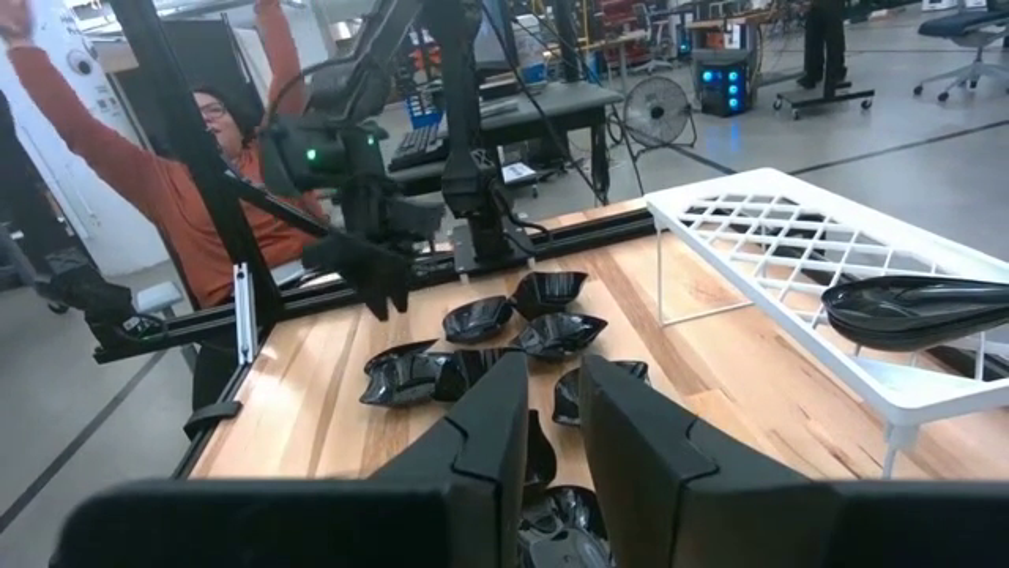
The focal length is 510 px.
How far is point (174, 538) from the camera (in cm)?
3.6
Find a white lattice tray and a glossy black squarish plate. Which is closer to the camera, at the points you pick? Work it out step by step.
White lattice tray: at (751, 213), depth ~ 44.1 cm
Glossy black squarish plate: at (558, 333), depth ~ 57.0 cm
Depths: 44.1 < 57.0
Closer to the camera: white lattice tray
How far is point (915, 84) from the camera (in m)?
4.063
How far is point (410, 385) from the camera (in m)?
0.525
